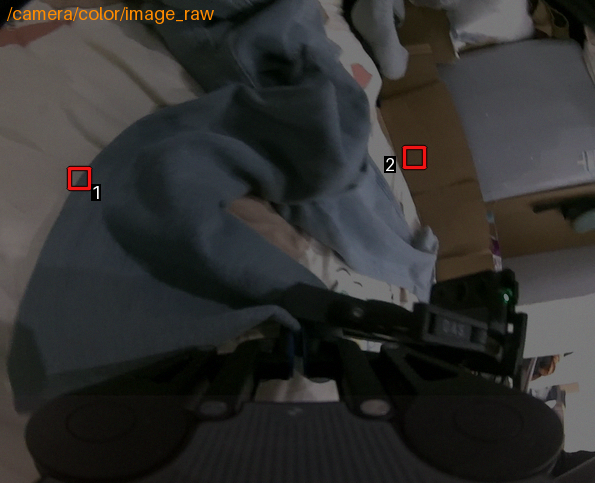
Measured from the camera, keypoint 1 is 4.9 in away.
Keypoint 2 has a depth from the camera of 27.4 in.
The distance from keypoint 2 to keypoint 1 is 30.8 in.
